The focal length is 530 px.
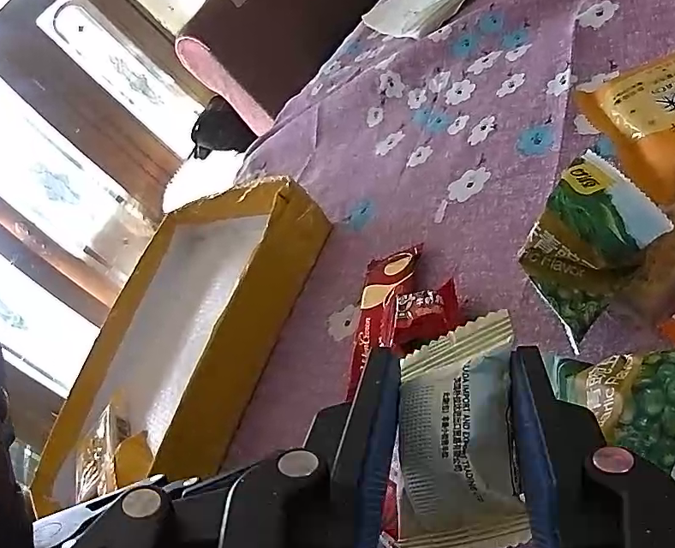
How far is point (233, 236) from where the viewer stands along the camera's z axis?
0.45 meters

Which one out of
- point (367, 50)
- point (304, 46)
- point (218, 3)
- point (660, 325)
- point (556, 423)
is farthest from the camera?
point (304, 46)

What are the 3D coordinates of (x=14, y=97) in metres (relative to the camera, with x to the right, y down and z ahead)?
(-2.039, -0.984, 2.663)

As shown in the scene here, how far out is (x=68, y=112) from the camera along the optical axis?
288.4 cm

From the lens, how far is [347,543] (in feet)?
0.23

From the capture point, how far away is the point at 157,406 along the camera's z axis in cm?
38.8

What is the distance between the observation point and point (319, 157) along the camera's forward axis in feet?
1.44

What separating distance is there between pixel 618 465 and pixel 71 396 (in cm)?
48.1

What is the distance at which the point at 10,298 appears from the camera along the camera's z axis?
2.69m

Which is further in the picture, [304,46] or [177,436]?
[304,46]

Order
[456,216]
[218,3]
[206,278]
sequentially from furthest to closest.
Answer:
[218,3] → [206,278] → [456,216]

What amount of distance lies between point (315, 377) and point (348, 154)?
19.5 cm

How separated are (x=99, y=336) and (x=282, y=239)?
0.25 metres

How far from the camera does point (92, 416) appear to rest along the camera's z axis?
0.44 meters

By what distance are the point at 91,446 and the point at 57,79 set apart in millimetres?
3174

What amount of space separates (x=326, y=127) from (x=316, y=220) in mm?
143

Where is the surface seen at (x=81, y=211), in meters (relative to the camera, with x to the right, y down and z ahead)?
(-1.619, -0.342, 3.010)

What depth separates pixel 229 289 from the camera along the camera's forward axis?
1.316ft

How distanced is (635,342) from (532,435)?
9.4 cm

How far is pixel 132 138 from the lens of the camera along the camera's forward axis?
315.2 cm

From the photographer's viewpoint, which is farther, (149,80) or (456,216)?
(149,80)

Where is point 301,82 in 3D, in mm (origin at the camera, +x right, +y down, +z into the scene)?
(-123, -560, 1494)

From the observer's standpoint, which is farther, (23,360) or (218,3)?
(23,360)
